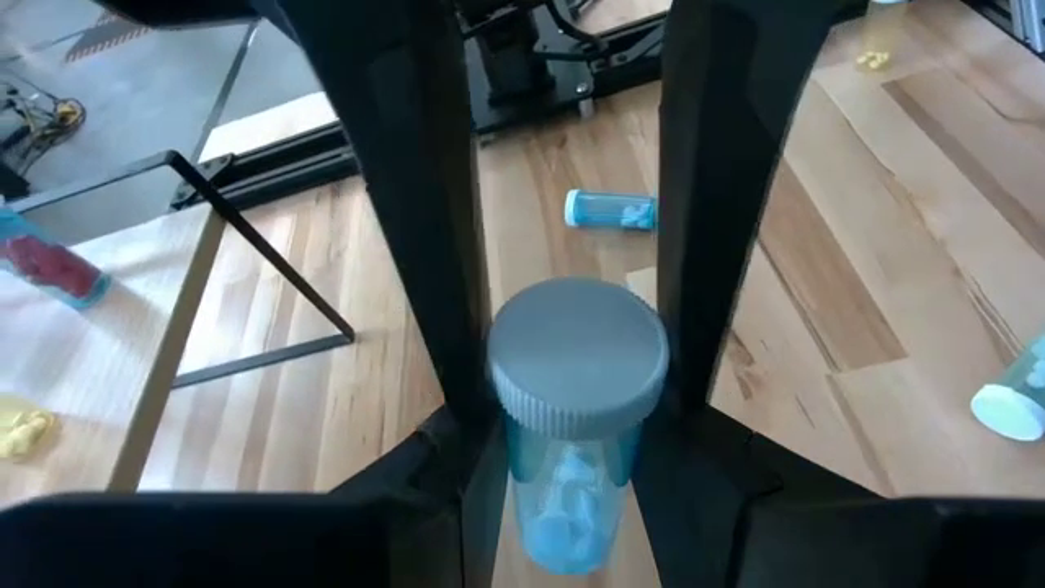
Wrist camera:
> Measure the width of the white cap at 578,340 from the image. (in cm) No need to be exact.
around 3 centimeters
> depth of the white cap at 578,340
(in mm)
around 81 millimeters
